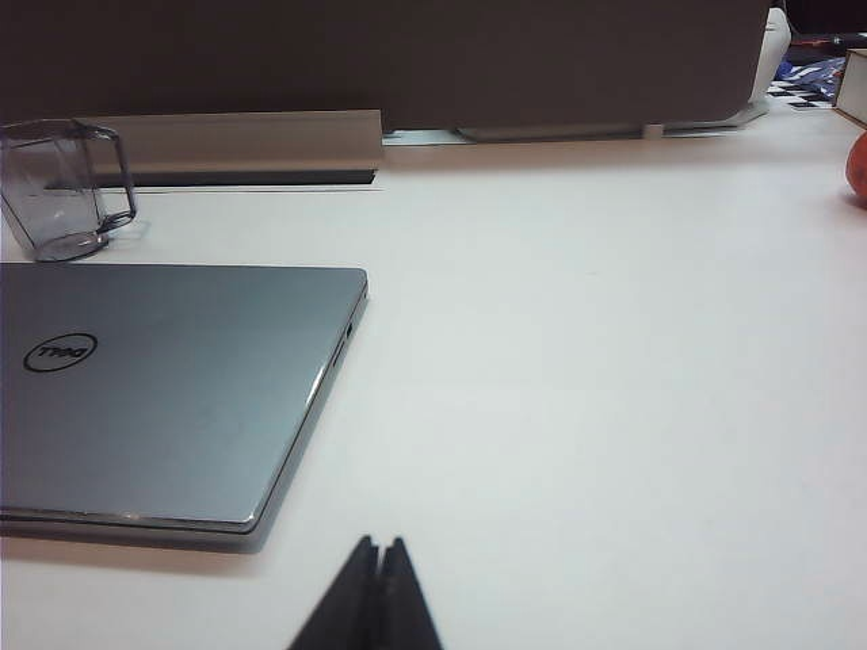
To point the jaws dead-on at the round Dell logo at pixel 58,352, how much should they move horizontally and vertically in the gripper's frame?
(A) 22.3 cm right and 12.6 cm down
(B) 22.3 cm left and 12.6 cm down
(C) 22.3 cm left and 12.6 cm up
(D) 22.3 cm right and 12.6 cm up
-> (B) 22.3 cm left and 12.6 cm down
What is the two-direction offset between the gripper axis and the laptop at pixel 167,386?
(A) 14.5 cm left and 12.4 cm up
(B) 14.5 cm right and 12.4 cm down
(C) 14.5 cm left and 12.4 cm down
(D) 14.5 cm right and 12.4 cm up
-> (C) 14.5 cm left and 12.4 cm down
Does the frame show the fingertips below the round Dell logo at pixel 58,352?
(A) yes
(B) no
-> (A) yes
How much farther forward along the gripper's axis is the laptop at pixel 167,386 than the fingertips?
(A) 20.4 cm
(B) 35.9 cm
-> (A) 20.4 cm
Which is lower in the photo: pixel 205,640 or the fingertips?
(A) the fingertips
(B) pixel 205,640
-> (B) pixel 205,640
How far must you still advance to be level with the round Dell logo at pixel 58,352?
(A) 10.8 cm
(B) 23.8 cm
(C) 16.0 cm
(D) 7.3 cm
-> (B) 23.8 cm
